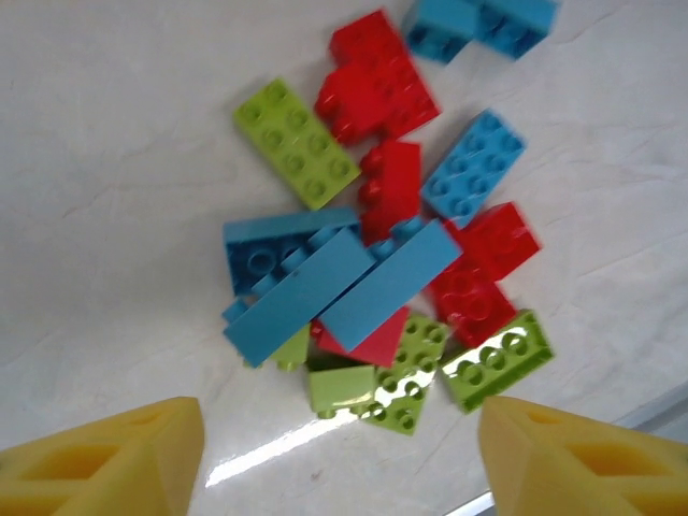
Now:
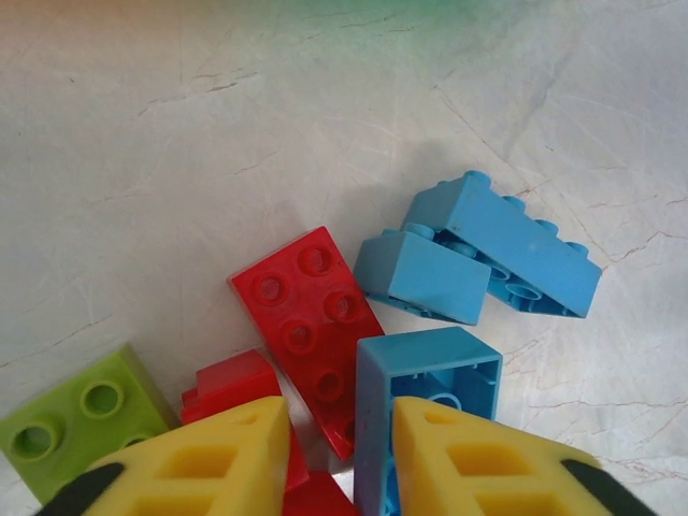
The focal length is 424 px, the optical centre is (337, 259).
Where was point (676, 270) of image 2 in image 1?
[647, 27]
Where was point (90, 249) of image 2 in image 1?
[254, 36]
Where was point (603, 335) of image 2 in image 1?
[585, 77]
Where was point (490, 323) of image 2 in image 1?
[495, 69]
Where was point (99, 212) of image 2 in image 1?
[254, 15]
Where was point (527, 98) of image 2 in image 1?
out of view
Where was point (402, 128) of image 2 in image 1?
out of view
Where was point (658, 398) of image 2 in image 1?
[638, 122]
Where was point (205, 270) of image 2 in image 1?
[313, 43]
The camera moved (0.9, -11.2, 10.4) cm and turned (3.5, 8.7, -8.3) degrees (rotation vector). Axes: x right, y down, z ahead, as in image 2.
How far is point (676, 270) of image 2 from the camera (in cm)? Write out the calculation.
In image 1: (647, 27)
Lens distortion: small
Without the rotation = (647, 27) rotated by (-3.5, -8.7, 8.3) degrees = (575, 116)
Shift in y = 116 - 270 = -154 px
Pixels from centre = 116 - 259 = -143 px
Depth = (focal length * move down - pixels from centre * move ahead) / shift = (424 * (-11.2) - (-143) * 10.4) / (-154) = (-4748.8 - (-1487.2)) / (-154) = -3261.6 / (-154) = 21.2 cm
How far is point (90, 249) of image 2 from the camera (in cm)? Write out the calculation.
In image 1: (254, 36)
Lens distortion: small
Without the rotation = (254, 36) rotated by (-3.5, -8.7, 8.3) degrees = (221, 47)
Shift in y = 47 - 249 = -202 px
Pixels from centre = 47 - 259 = -212 px
Depth = (focal length * move down - pixels from centre * move ahead) / shift = (424 * (-11.2) - (-212) * 10.4) / (-202) = (-4748.8 - (-2204.8)) / (-202) = -2544 / (-202) = 12.6 cm
